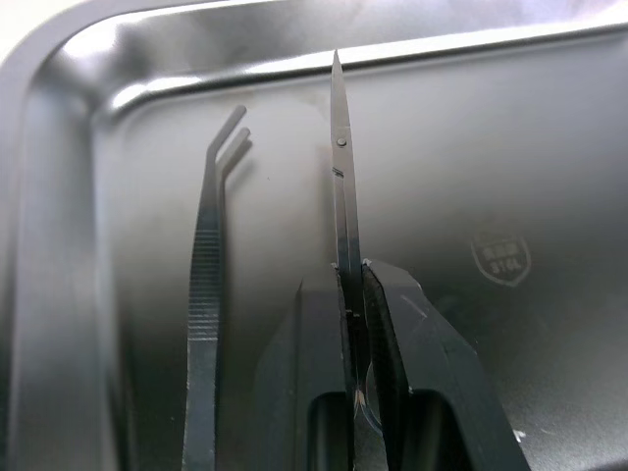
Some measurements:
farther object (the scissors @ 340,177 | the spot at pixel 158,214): The spot at pixel 158,214.
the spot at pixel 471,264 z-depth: 13.6 cm.
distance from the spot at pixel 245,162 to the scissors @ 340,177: 5.4 cm.
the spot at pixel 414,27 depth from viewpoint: 16.3 cm.
